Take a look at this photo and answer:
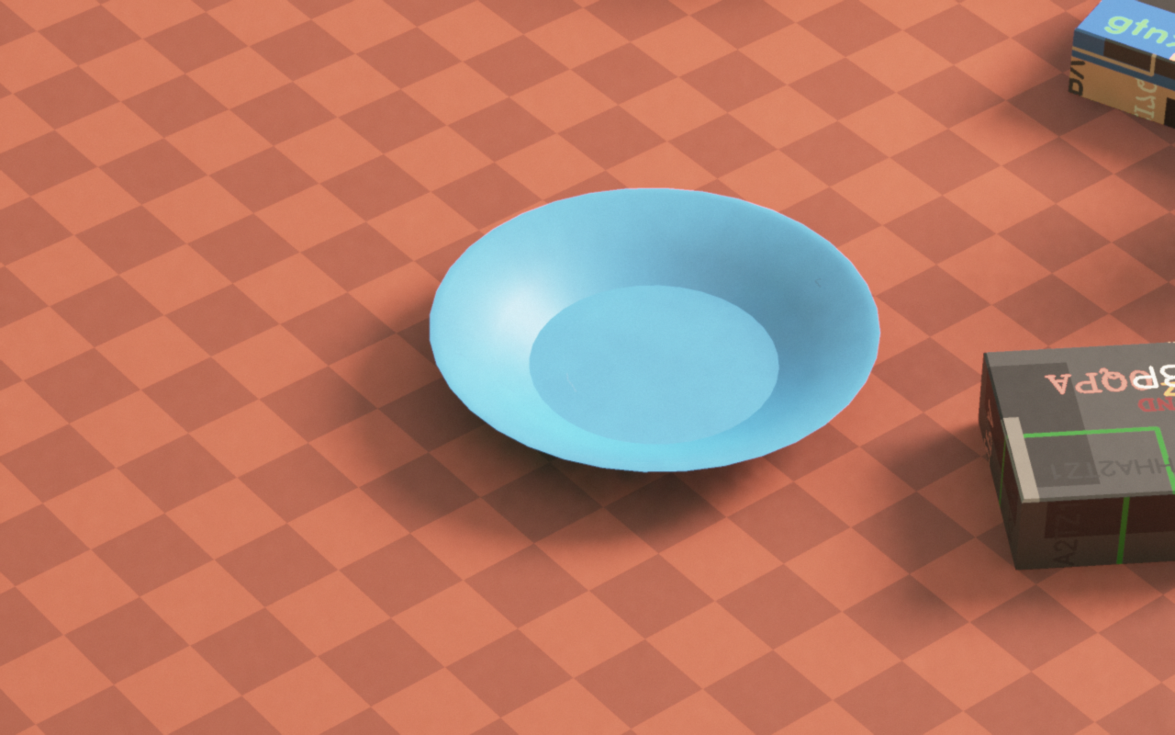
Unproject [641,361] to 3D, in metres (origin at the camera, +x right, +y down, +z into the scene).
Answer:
(0.018, -0.002, 1.370)

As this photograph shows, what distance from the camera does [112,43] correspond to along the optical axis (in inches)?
59.68

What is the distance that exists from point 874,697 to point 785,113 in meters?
0.299

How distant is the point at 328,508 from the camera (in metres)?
1.319

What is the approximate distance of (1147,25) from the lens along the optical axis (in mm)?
1477

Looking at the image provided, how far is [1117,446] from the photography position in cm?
129.8

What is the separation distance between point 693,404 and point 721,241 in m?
0.076

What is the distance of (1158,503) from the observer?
128.4 centimetres

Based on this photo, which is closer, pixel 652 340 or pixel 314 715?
pixel 314 715

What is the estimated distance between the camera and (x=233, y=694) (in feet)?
4.114

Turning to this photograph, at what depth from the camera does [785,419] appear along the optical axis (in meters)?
1.334

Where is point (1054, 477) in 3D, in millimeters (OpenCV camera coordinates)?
(144, 34, 1287)

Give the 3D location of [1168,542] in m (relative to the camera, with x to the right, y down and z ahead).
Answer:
(0.181, 0.054, 1.295)

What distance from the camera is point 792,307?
1383 mm

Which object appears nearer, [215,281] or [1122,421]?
[1122,421]

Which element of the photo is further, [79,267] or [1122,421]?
[79,267]

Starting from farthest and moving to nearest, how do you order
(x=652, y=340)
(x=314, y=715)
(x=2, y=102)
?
(x=2, y=102) → (x=652, y=340) → (x=314, y=715)

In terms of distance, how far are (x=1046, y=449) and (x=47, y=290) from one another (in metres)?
0.347

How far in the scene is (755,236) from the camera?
1.402m

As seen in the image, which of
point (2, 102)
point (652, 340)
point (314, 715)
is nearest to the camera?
point (314, 715)

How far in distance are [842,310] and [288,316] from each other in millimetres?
186

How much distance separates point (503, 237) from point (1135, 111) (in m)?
0.244

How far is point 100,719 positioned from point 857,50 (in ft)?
1.395
